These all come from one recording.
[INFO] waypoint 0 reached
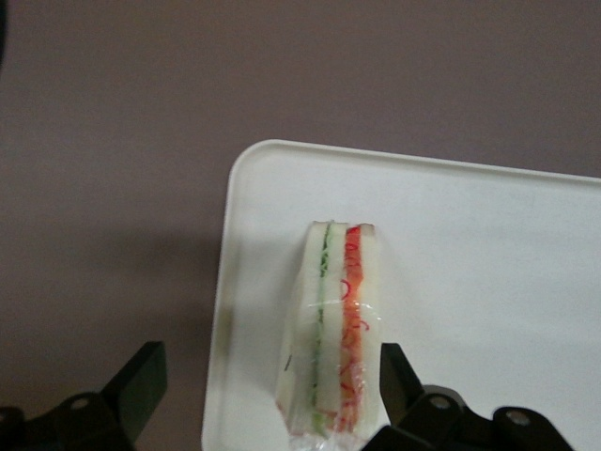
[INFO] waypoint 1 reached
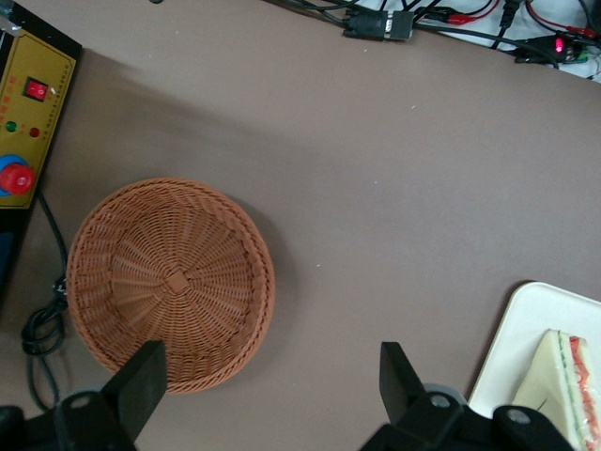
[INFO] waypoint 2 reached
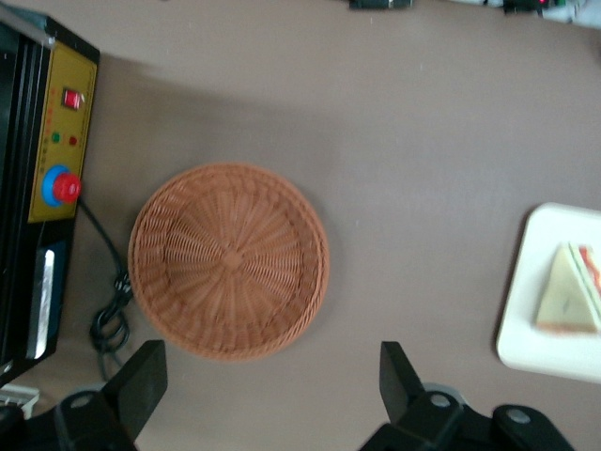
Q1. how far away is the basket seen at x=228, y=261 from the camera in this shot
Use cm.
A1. 56.9 centimetres

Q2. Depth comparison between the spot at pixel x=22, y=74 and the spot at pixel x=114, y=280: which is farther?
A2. the spot at pixel x=114, y=280

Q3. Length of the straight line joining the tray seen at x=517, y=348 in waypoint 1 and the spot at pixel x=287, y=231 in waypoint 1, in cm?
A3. 35.6 centimetres

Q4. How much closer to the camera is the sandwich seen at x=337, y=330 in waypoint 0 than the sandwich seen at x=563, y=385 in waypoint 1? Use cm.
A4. 23.2 centimetres

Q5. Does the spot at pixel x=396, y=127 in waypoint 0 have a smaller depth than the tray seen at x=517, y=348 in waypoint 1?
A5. yes

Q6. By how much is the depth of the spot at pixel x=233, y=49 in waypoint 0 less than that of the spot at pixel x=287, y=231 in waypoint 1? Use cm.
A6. 24.0 centimetres

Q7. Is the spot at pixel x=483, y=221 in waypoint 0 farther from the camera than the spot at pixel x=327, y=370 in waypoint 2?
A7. no

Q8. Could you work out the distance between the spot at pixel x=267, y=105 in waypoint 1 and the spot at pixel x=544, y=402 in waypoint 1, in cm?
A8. 53.4 centimetres

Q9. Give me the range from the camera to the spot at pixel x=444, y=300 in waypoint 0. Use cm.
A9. 28.4 centimetres

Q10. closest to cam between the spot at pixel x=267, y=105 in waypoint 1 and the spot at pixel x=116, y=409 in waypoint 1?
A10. the spot at pixel x=116, y=409 in waypoint 1

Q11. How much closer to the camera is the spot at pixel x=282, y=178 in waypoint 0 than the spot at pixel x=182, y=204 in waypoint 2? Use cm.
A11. 27.3 centimetres

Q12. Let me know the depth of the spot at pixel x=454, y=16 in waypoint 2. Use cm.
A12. 54.2 centimetres

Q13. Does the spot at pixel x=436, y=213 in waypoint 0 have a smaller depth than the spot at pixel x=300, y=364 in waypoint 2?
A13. yes

